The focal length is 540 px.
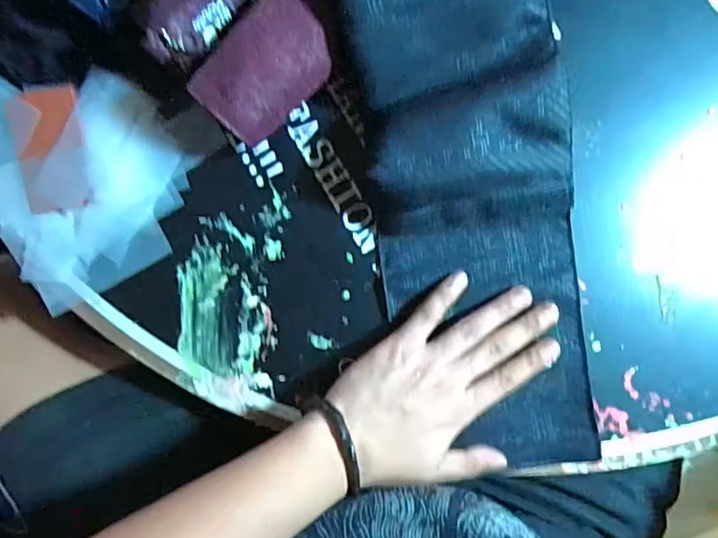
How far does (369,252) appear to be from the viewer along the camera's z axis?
1.326 feet

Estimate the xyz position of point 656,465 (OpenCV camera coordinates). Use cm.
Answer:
(22.7, 15.1, 40.2)

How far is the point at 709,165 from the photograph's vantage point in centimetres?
39.7

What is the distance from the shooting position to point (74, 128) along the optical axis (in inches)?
16.16

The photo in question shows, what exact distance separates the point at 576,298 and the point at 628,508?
0.549 ft

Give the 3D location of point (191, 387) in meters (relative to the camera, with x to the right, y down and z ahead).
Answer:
(-0.126, 0.090, 0.410)

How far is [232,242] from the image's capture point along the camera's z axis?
41.1cm

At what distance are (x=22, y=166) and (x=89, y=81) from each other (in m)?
0.080

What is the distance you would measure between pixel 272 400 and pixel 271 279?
0.302 ft

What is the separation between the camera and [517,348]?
379 millimetres

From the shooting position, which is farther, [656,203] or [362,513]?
[656,203]

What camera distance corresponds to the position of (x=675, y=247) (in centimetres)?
39.4

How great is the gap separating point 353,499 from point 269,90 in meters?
0.271

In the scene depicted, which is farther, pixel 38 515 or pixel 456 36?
pixel 38 515

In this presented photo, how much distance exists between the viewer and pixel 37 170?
40.9 cm

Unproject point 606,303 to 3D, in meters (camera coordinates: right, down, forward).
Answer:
(0.183, 0.026, 0.395)

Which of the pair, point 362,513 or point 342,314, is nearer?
point 362,513

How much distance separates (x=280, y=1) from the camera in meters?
0.347

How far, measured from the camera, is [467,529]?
1.090 ft

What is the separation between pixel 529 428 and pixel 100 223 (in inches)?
13.91

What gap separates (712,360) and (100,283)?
459 millimetres
